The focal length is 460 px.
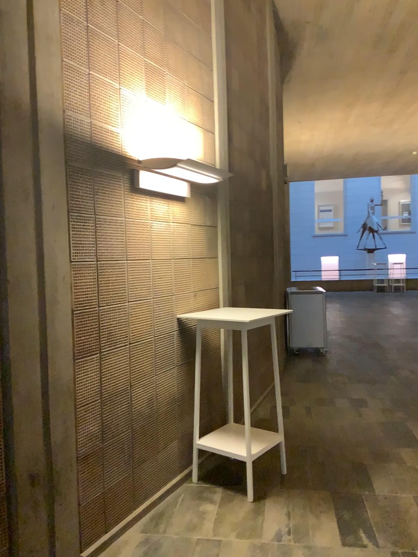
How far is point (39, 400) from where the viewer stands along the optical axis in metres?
2.15

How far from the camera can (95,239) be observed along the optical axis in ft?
8.30

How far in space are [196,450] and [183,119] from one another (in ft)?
7.98

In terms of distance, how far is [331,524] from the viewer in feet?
8.78

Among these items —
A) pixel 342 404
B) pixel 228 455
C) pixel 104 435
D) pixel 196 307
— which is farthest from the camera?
pixel 342 404

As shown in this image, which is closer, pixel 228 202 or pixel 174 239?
pixel 174 239

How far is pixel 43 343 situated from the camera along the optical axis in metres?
2.18

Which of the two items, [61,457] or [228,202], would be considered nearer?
[61,457]

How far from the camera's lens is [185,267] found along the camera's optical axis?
3.40 metres

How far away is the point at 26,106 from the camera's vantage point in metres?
2.09

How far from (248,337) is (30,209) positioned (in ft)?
5.60

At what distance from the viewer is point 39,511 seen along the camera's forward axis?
2145mm

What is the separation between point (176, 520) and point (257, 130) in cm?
369

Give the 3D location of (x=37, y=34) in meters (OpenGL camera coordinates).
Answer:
(-0.79, 1.10, -2.14)

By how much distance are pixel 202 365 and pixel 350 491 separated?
1347 mm

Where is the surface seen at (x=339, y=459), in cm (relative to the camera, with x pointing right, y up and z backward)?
(100, -142, -351)

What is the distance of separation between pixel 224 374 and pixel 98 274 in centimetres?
154

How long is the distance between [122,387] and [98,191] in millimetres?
1138

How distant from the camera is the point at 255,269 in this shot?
4.59 m

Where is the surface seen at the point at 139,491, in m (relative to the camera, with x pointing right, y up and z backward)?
(-0.42, -1.35, -2.84)

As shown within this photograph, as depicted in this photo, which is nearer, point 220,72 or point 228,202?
point 220,72

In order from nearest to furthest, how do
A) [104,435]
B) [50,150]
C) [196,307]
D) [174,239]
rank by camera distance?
1. [50,150]
2. [104,435]
3. [174,239]
4. [196,307]

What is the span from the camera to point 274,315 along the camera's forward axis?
3291 millimetres
